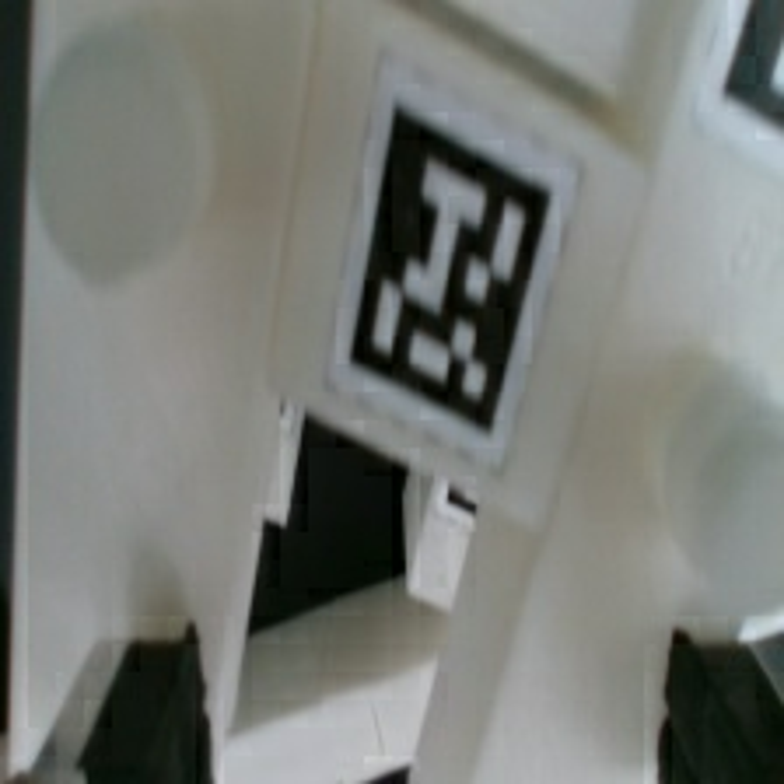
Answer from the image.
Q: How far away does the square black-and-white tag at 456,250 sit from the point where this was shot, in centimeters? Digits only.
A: 7
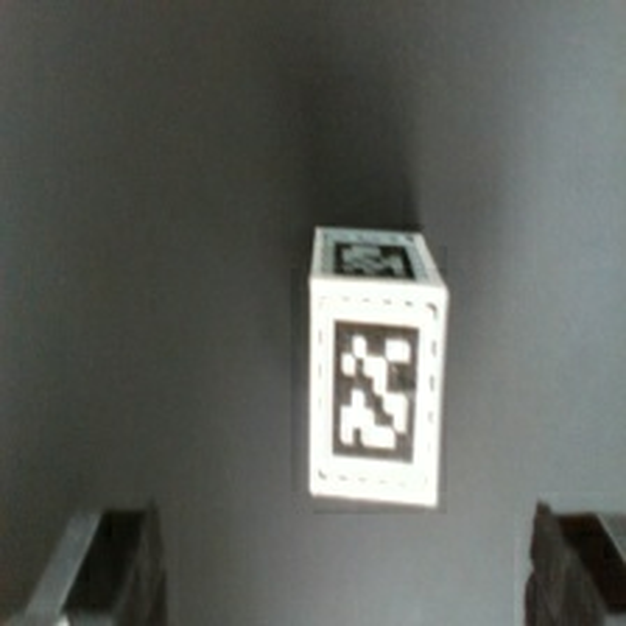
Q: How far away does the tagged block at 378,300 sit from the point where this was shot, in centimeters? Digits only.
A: 10
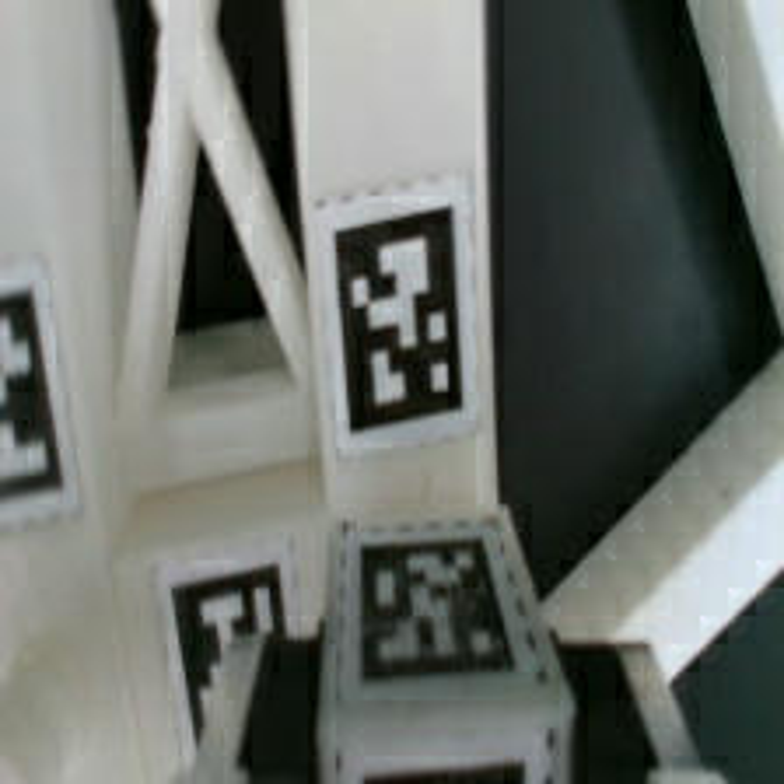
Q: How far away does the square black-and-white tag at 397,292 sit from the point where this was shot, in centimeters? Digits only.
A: 9
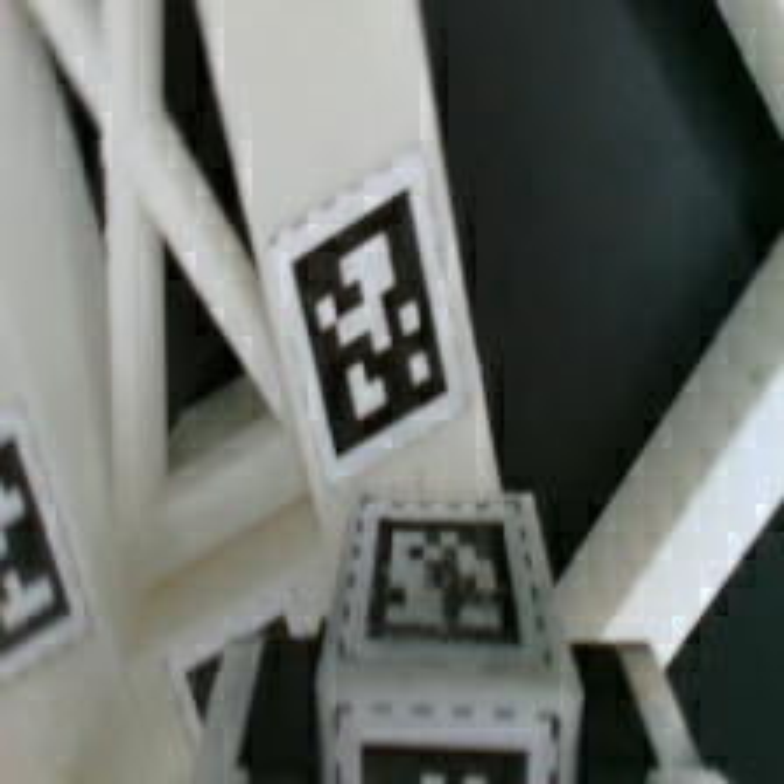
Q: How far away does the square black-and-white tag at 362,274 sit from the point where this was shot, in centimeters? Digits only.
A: 9
